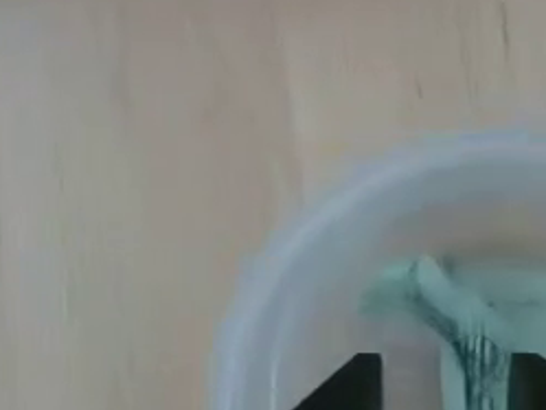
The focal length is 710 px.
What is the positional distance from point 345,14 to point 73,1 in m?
0.08

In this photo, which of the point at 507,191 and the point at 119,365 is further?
the point at 119,365

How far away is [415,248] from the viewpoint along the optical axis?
15.3cm

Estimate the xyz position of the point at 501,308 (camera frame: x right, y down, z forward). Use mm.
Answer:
(51, 23, 153)

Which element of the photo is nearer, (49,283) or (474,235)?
(474,235)

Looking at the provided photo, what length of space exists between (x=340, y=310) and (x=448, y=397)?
0.03 m

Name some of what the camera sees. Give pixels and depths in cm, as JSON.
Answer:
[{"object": "whitish translucent cup", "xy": [310, 257], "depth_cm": 13.8}]

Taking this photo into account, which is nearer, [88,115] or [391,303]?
[391,303]

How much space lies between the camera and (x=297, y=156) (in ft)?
0.61

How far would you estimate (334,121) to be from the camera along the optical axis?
18.5cm

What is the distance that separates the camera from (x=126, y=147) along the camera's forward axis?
20.2 cm

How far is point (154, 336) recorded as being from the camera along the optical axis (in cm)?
19.1

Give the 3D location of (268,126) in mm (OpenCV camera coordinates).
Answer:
(-1, -20, 190)

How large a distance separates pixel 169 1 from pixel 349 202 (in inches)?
3.95

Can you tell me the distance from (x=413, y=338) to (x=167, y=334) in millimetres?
67

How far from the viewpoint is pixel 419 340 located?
0.523ft

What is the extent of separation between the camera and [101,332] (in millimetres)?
196

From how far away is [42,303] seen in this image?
20.3 centimetres
